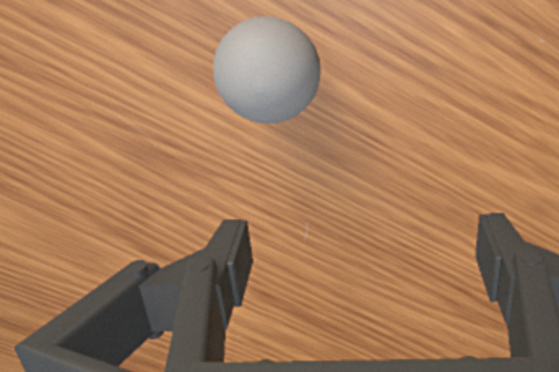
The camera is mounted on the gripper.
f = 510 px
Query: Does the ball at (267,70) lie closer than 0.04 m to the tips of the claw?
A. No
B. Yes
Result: A.
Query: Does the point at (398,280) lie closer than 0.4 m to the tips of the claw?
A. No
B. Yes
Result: B.
